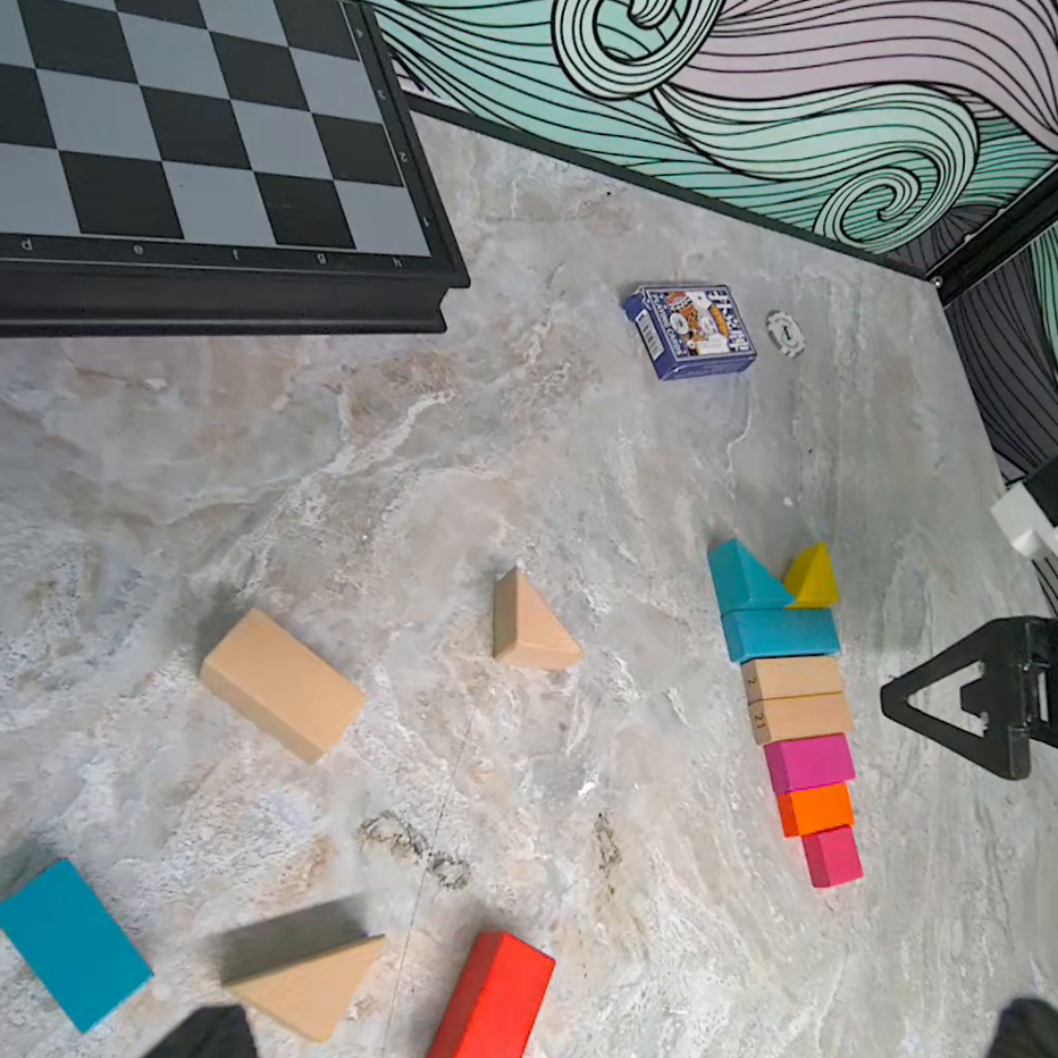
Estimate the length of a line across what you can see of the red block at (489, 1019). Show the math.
Physical size ≈ 3.6 cm
Opposite edges: (450, 1003), (529, 1036)
Size in the image = √((529 - 450)² + (1036 - 1003)²) = 86 px
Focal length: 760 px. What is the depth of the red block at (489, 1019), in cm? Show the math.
Depth = focal length · physical size / size in the image = 760 · 3.6 / 86 = 31.8 cm
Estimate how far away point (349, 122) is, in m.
0.407
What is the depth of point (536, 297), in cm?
49.1
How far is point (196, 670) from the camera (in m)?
0.323
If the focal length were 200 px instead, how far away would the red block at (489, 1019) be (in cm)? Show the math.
Depth = focal length · physical size / size in the image = 200 · 3.6 / 86 = 8.4 cm
